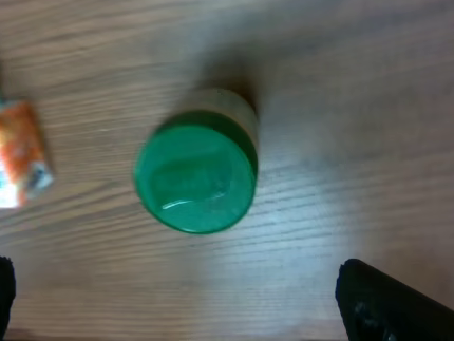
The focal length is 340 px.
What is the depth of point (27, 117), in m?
0.276
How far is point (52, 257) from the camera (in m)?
0.352
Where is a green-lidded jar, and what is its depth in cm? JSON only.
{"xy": [194, 175], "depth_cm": 16.7}
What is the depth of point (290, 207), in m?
0.265
